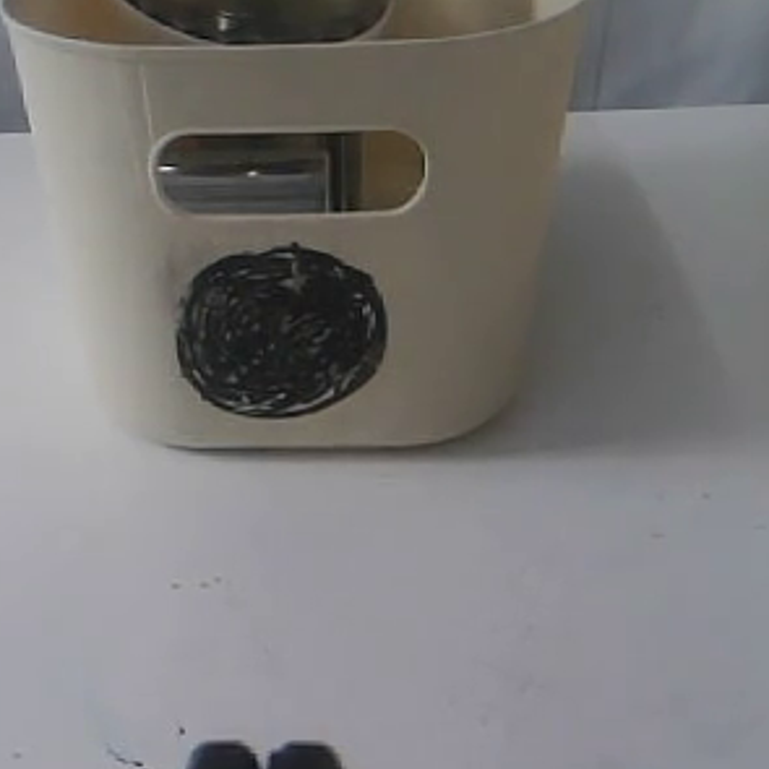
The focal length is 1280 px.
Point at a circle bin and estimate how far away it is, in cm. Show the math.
Pixel: (293, 319)
Edge pixels: (45, 187), (553, 187)
Apparent size = 553 - 45 = 508 px
True size ≈ 15.7 cm
Depth = focal length * true size / apparent size = 1280 * 15.7 / 508 = 39.6 cm
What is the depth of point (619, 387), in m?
0.47
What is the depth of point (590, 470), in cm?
42.9
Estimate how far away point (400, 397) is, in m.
0.42
